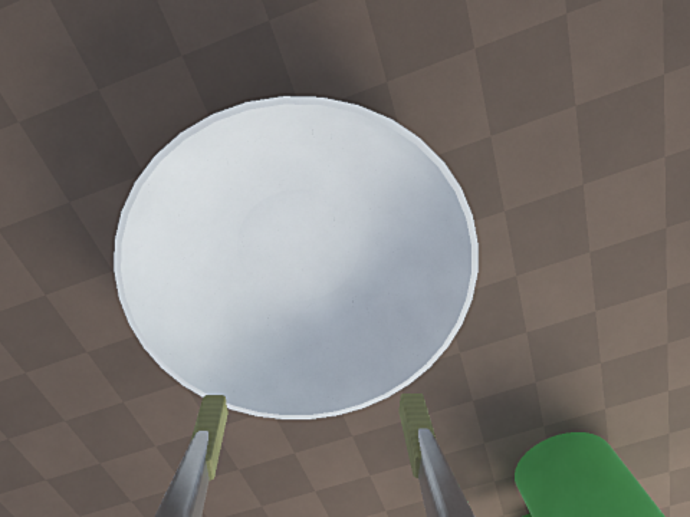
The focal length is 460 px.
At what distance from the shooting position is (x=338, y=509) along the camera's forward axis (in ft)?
1.200

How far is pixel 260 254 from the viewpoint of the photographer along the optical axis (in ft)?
0.847

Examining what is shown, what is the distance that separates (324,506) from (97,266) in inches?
10.04

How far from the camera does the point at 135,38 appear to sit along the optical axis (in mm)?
208

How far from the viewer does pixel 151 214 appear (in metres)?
0.216

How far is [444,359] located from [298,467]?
0.457ft

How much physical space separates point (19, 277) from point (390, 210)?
0.710 feet

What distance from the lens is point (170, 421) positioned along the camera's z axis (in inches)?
12.21

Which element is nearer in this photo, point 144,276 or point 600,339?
point 144,276

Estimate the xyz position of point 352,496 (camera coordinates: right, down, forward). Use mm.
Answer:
(6, 188, 361)

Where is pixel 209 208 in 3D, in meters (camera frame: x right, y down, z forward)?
(-0.073, -0.026, 0.239)

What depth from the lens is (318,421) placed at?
1.060 feet

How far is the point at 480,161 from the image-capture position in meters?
0.252

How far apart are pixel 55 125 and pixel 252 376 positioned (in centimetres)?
17.0

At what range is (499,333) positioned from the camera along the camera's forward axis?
304 millimetres

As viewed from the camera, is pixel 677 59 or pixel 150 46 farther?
pixel 677 59
